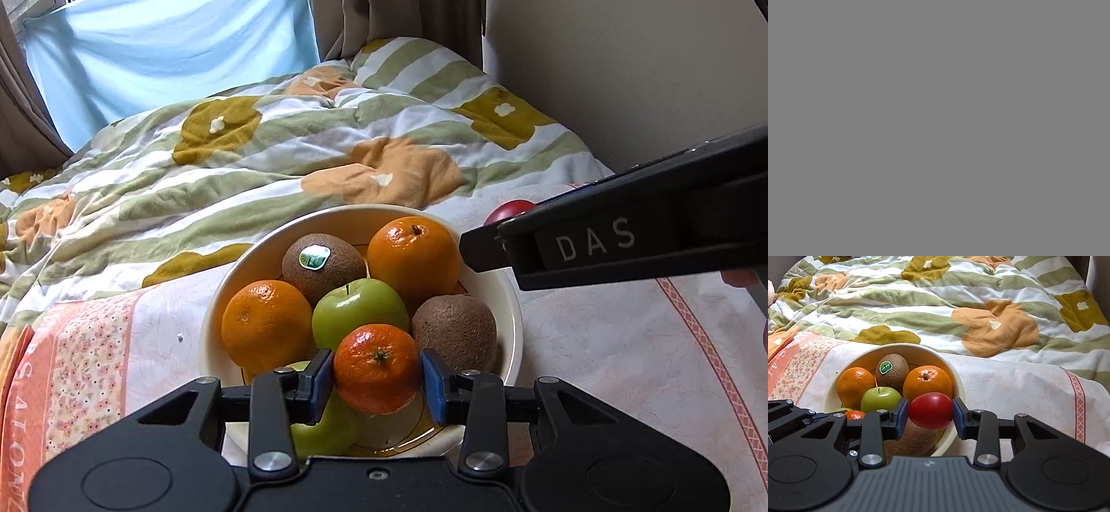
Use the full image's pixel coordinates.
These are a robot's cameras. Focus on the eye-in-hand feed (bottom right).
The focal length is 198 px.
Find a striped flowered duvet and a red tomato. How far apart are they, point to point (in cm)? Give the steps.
Striped flowered duvet: pixel (939, 299), depth ~ 72.6 cm
Red tomato: pixel (930, 410), depth ~ 12.7 cm
Gap across the image ~ 25.6 cm
Depth gap = 72.6 - 12.7 = 59.9 cm
Distance = sqrt(gap across the image**2 + depth gap**2) = sqrt(25.6**2 + 59.9**2) = 65.1 cm
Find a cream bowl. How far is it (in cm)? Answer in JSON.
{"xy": [955, 378], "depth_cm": 24.5}
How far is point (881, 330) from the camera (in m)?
0.672
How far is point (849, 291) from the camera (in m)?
0.913
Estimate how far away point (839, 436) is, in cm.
7.3
